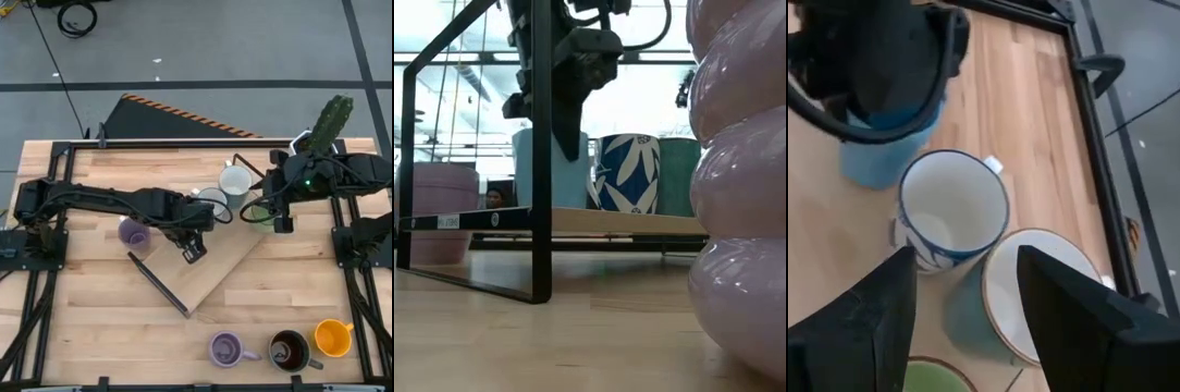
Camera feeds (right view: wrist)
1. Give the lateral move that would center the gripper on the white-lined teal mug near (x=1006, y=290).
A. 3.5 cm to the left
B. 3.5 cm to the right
B.
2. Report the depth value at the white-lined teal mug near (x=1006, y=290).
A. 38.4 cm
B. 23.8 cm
B.
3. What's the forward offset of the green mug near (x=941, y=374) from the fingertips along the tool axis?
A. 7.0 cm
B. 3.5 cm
A.
